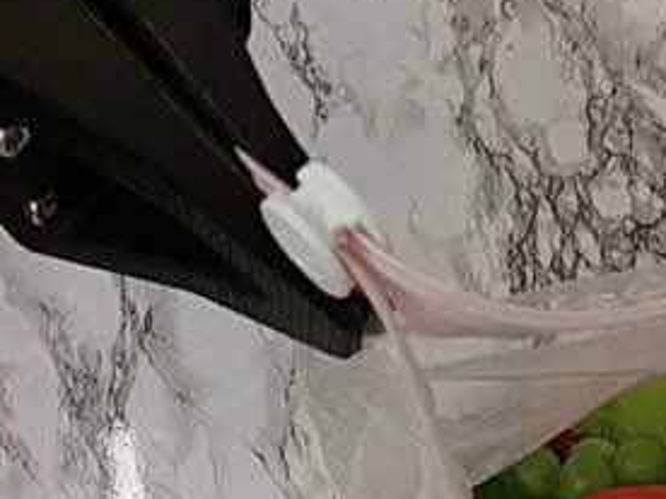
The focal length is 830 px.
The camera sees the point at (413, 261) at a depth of 0.436 meters.
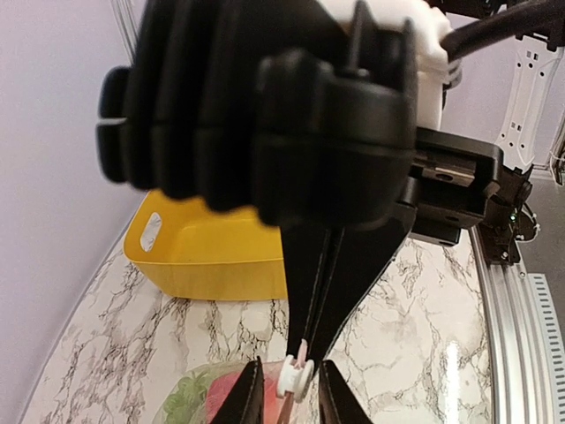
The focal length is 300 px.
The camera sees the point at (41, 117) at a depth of 0.395 meters.
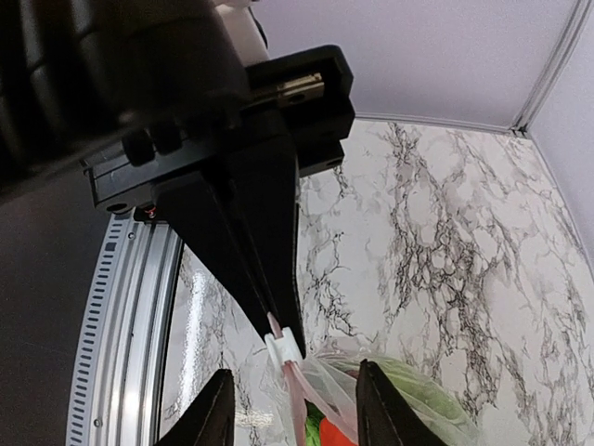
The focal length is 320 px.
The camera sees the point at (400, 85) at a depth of 0.590 meters.
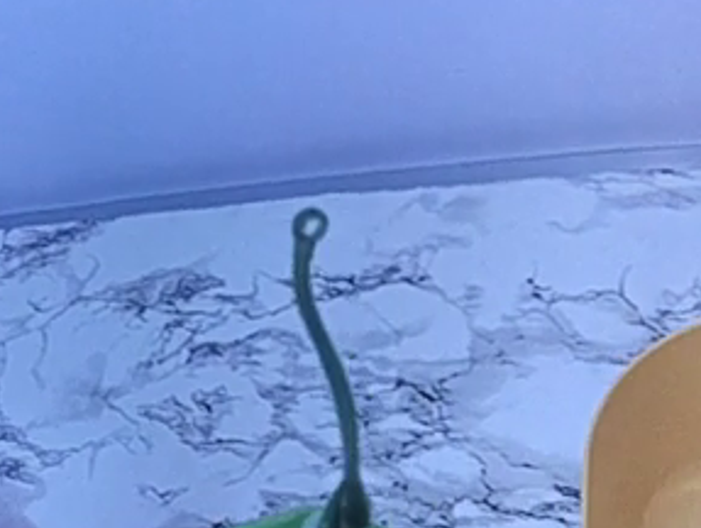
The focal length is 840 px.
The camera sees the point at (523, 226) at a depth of 0.488 meters.
